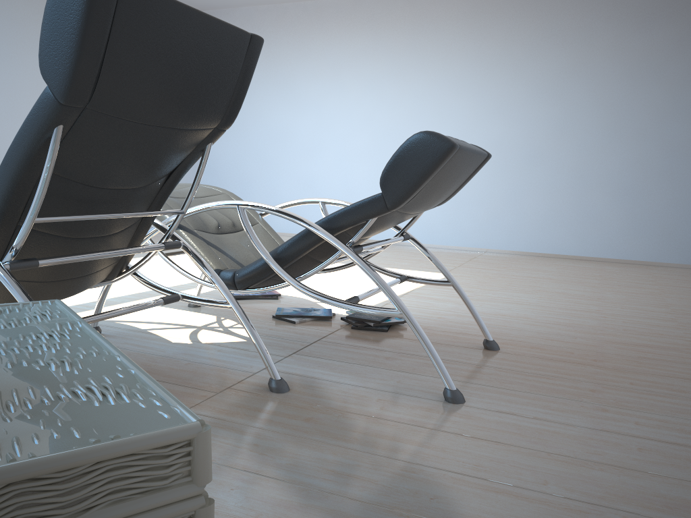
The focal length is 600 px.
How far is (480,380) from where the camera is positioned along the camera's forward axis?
7.78ft

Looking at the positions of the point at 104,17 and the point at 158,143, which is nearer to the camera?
the point at 104,17

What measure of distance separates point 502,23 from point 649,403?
17.6 ft

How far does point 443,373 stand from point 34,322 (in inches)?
56.8

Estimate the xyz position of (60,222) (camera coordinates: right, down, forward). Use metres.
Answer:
(-0.86, -0.11, 1.80)

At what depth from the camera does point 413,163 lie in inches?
83.5

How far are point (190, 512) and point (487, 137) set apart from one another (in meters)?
6.54

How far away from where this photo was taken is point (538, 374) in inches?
97.4

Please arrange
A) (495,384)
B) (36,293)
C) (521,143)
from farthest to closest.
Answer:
(521,143) > (495,384) > (36,293)

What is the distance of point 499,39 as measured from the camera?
6.56m

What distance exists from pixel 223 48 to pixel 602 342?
7.56 feet

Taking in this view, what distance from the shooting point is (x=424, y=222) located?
7.11 metres

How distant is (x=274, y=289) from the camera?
96.7 inches

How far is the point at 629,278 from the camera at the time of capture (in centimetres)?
526

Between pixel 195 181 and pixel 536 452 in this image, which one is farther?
pixel 195 181

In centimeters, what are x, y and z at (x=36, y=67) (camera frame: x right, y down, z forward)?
(-301, -186, 582)

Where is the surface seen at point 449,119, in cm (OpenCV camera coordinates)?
(120, -161, 686)

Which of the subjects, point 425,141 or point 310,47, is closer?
point 425,141

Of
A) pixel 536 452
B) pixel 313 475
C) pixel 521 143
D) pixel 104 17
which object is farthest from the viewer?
pixel 521 143

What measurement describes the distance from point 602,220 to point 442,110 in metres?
2.15

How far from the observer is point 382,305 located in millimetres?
3736

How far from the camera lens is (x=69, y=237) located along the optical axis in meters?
1.86

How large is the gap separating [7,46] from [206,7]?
298 cm
